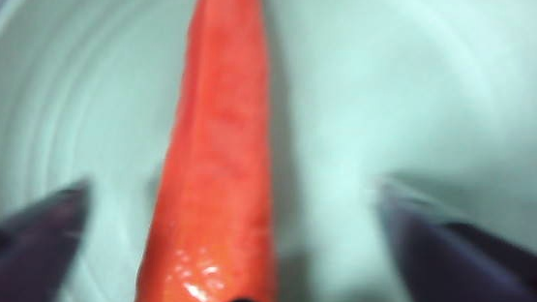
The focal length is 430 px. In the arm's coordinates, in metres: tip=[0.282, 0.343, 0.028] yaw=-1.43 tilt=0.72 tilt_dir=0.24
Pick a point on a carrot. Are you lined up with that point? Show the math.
Carrot: at (209, 256)
Going straight down, the gripper lands at: (234, 187)
Offset right in the image ≈ -0.005 m
Offset up in the image ≈ -0.020 m
Image right, in the arm's axes = (cos(yaw), sin(yaw)) = (cos(-1.43), sin(-1.43)) = (0.140, -0.990)
Image up, in the arm's axes = (-sin(yaw), cos(yaw)) = (0.990, 0.140)
Move = offset right × image right + offset up × image up = -0.005 × (0.140, -0.990) + (-0.020) × (0.990, 0.140) = (-0.021, 0.002) m
Target = tip + move = (0.282, 0.343) + (-0.021, 0.002) = (0.261, 0.345) m
Distance to move = √((-0.021)² + 0.002²) = 0.021 m
Lined up (within 0.02 m)? 0.021 ≥ 0.02, so no
